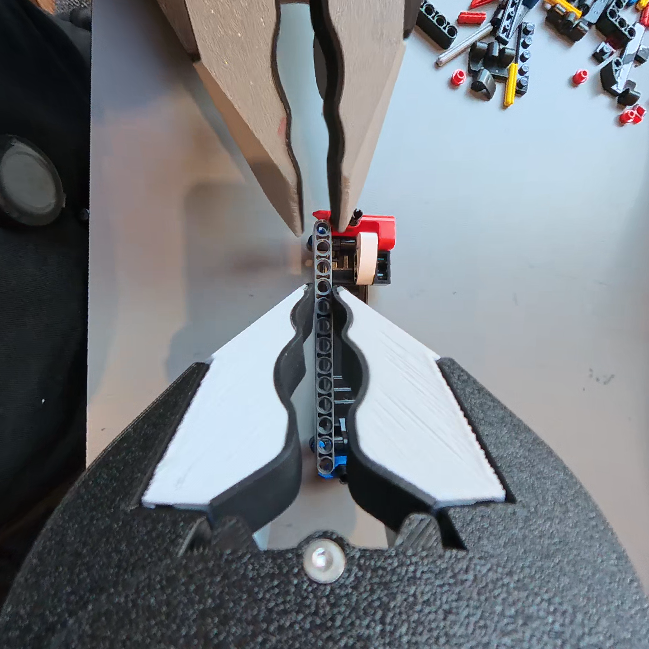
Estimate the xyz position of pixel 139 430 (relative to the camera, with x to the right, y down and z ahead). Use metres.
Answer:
(-0.039, 0.022, 0.076)

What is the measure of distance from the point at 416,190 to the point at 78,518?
0.196m

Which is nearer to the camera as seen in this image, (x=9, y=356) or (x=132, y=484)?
(x=132, y=484)

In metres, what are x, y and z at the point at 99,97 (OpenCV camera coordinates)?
(-0.105, -0.105, 0.171)

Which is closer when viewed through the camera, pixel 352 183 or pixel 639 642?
pixel 639 642

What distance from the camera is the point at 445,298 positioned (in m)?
0.200

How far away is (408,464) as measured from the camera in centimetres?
6.9

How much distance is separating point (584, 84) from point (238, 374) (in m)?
0.270

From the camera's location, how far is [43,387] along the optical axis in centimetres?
15.5

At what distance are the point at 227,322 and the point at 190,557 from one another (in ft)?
0.441

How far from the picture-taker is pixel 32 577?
53 mm

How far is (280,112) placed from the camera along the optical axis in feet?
0.380

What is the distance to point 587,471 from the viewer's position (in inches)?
8.35

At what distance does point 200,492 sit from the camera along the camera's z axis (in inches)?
2.53

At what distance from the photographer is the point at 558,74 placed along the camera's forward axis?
0.217 metres

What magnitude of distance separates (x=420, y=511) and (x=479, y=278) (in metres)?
0.167
